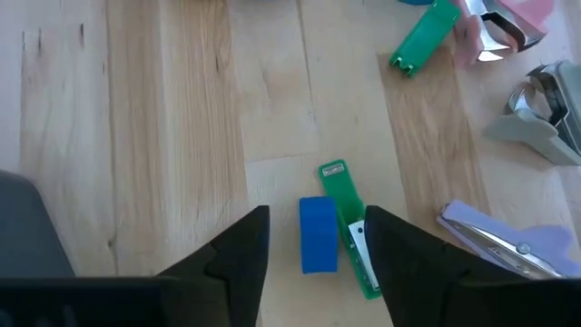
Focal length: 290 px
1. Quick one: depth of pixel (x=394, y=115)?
The camera is 174 mm from pixel (x=394, y=115).
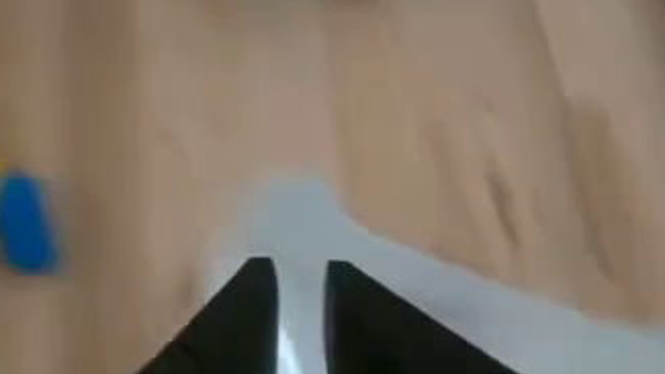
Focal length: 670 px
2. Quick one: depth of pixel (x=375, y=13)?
The camera is 352 mm from pixel (x=375, y=13).
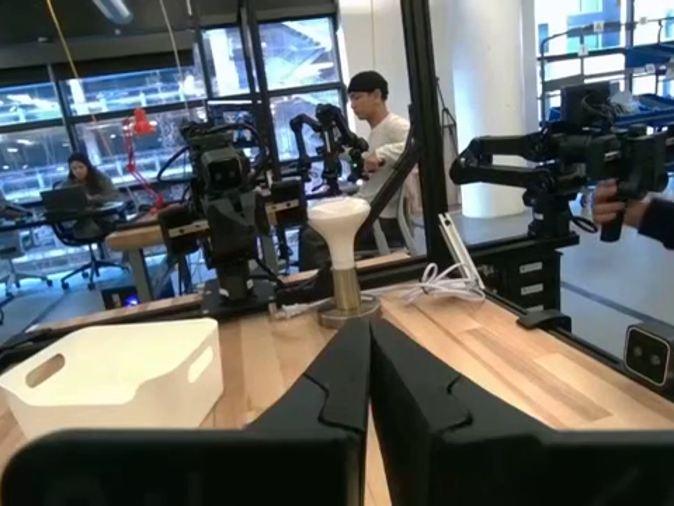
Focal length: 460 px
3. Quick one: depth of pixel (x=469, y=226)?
The camera is 4345 mm from pixel (x=469, y=226).
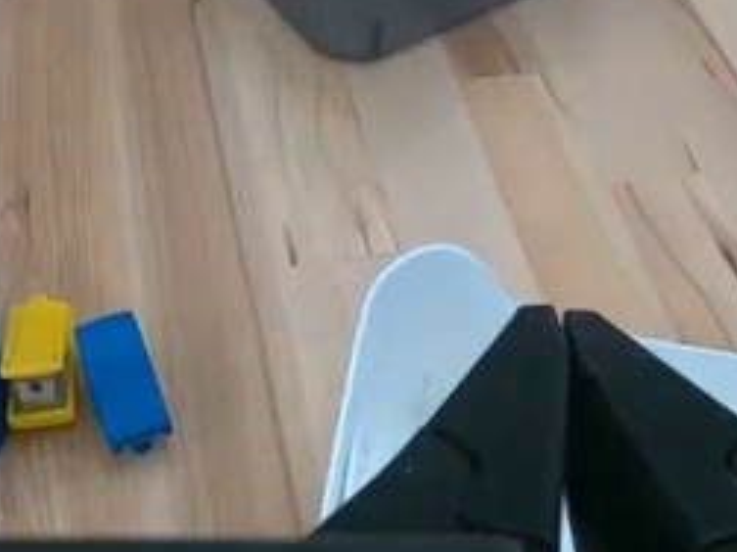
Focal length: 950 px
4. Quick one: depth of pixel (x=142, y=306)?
The camera is 318 mm from pixel (x=142, y=306).
